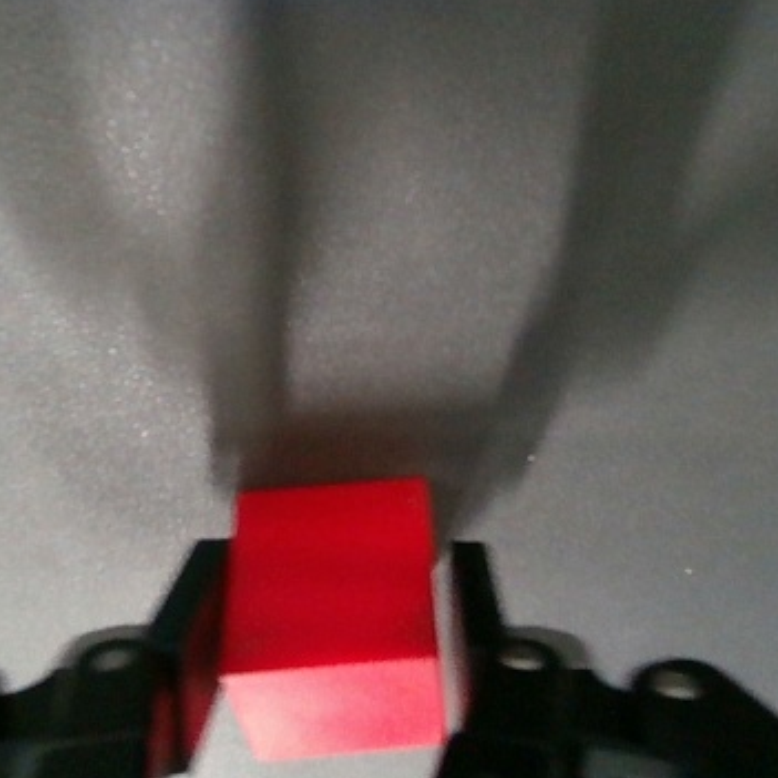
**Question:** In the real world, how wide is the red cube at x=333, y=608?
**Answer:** 33 millimetres

